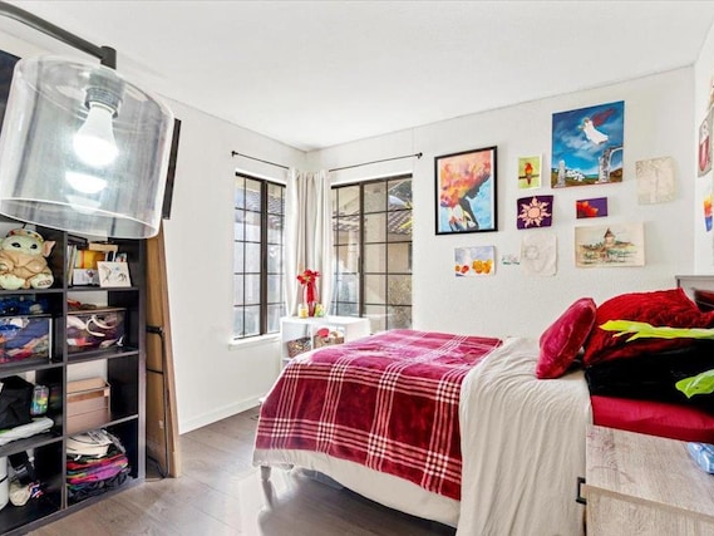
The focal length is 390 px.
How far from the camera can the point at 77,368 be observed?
96.2 inches

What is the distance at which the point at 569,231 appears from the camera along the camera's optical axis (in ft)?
9.64

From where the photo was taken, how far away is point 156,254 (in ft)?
8.06

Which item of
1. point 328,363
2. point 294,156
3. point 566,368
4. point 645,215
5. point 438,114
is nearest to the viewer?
point 566,368

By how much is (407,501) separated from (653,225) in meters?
2.43

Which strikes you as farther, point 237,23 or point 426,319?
point 426,319

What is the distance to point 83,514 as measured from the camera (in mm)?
1994

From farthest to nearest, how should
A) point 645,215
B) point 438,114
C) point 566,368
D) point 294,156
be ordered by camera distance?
point 294,156
point 438,114
point 645,215
point 566,368

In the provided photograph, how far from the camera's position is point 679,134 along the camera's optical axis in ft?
8.47

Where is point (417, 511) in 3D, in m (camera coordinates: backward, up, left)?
(-1.73, -1.08, -0.27)

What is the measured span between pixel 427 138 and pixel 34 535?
3662 millimetres

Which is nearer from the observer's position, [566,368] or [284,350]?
[566,368]

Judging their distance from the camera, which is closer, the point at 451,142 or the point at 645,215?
the point at 645,215

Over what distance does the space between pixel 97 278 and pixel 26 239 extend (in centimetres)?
39

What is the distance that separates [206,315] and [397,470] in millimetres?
2128

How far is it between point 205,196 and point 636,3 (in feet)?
9.98

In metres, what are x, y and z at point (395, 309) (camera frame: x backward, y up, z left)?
(-3.86, -0.41, -0.39)

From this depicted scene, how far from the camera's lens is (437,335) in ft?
9.74

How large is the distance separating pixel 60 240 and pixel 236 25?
147cm

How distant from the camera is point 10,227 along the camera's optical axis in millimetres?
2129

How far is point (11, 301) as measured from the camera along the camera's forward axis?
6.52ft

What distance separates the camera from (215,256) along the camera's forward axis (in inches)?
130

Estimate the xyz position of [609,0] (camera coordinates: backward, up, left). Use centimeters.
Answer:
(-192, 132, -125)
